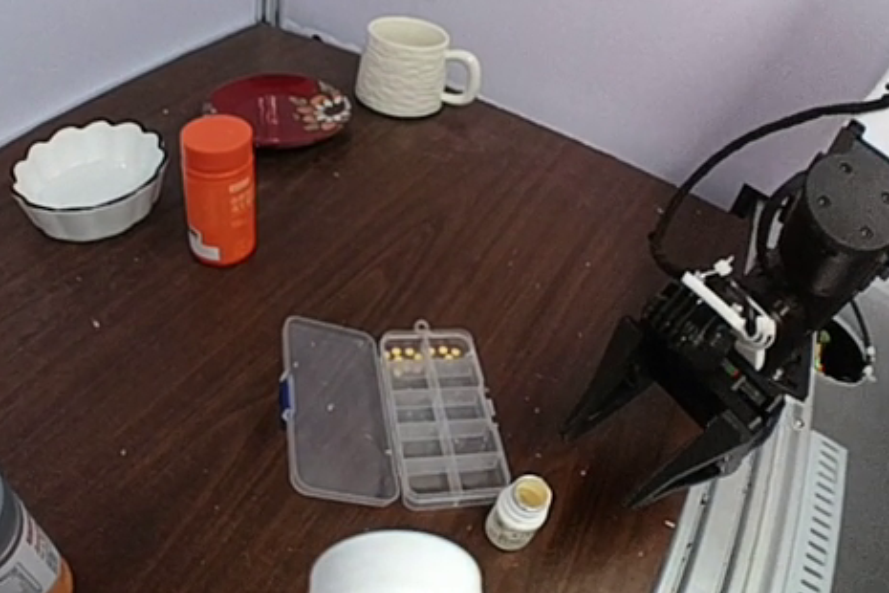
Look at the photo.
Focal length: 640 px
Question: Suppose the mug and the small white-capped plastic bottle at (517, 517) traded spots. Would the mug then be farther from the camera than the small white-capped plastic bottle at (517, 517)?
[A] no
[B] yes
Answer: A

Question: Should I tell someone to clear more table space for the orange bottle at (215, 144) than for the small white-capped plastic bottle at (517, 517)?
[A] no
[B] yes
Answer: B

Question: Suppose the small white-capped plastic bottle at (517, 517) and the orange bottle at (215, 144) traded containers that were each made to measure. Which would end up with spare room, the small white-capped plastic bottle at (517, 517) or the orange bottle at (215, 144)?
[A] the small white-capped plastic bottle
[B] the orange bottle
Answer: A

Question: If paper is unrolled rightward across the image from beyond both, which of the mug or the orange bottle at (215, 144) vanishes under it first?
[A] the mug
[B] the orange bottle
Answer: B

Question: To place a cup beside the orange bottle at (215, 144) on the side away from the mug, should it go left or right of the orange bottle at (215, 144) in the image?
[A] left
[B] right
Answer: A

